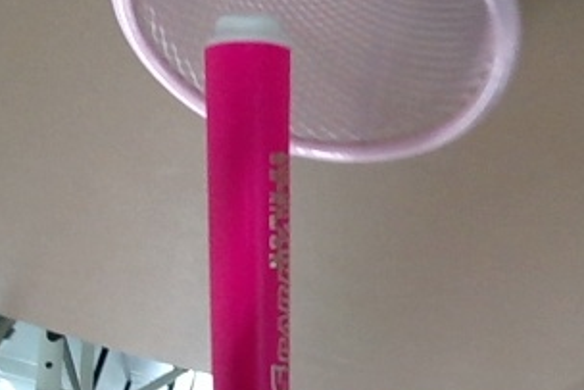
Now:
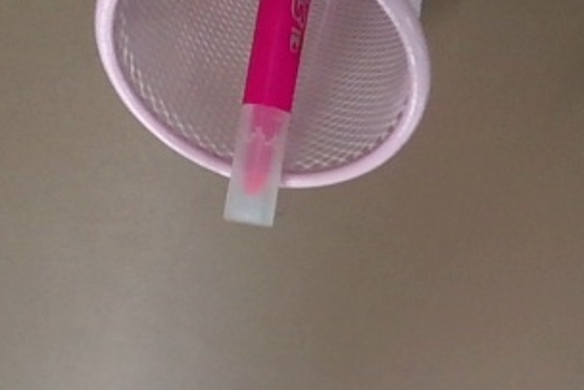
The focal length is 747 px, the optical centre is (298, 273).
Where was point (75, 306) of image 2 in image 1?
[138, 247]
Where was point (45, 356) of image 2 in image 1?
[113, 292]
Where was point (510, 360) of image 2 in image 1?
out of view
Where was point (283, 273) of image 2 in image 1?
[351, 214]
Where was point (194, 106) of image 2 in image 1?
hidden
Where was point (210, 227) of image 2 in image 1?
hidden
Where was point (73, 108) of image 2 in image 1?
[115, 51]
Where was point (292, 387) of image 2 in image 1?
[365, 321]
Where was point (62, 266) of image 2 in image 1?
[121, 209]
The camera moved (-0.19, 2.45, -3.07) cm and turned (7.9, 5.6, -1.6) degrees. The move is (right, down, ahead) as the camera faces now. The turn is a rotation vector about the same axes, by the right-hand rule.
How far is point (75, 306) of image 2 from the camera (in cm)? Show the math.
Same point in image 1: (138, 247)
Lens distortion: small
Corrected for the turn = (138, 247) rotated by (-7.9, -5.6, 1.6) degrees = (58, 345)
Shift in y = 345 − 306 = 39 px
Pixels from centre = 345 − 273 = 72 px
Depth = (focal length × move down − pixels from centre × move ahead) / shift = (747 × 2.45 − 72 × (-3.07)) / 39 = (1830.15 − (-221.04)) / 39 = 2051.19 / 39 = 52.6 cm
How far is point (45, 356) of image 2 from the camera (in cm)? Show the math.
Same point in image 1: (113, 292)
Lens distortion: small
Corrected for the turn = (113, 292) rotated by (-7.9, -5.6, 1.6) degrees = (28, 392)
Shift in y = 392 − 356 = 36 px
Pixels from centre = 392 − 273 = 119 px
Depth = (focal length × move down − pixels from centre × move ahead) / shift = (747 × 2.45 − 119 × (-3.07)) / 36 = (1830.15 − (-365.33)) / 36 = 2195.48 / 36 = 61.0 cm
